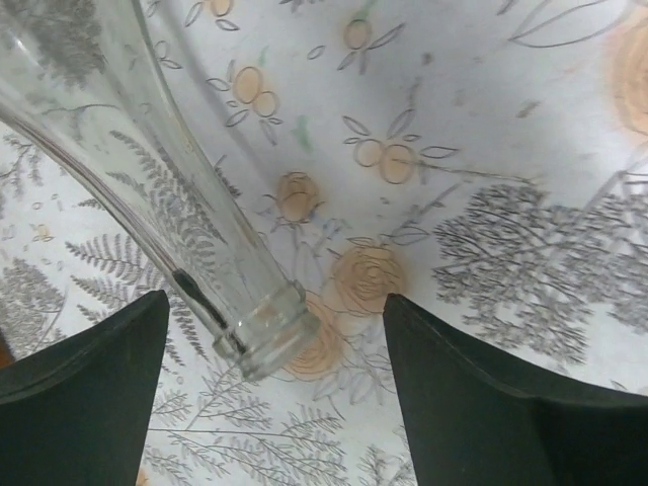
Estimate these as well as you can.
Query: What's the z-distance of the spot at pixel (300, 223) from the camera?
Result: about 6.5 in
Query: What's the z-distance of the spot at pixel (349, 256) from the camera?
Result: about 6.3 in
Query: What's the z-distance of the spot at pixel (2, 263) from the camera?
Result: about 10.1 in
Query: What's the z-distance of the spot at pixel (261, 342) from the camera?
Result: about 6.9 in
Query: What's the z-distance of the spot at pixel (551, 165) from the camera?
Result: about 5.0 in
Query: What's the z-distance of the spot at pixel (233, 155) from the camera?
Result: about 6.6 in
